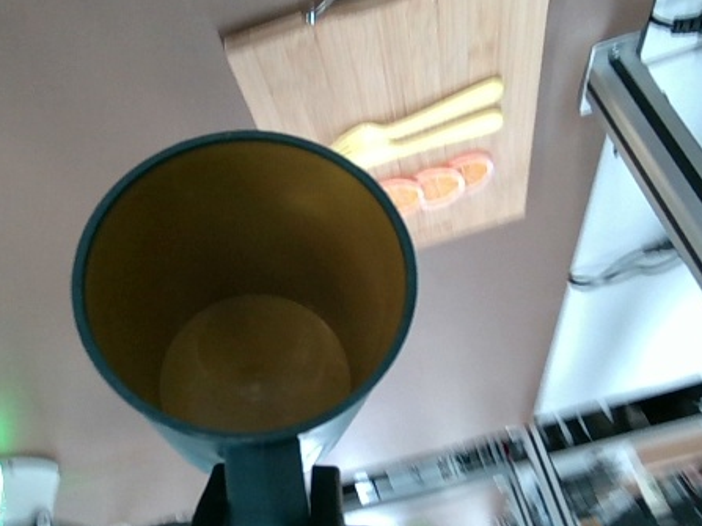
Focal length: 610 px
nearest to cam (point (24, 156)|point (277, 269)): point (277, 269)
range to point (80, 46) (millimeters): 420
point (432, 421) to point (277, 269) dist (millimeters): 1236
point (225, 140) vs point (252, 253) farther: point (252, 253)
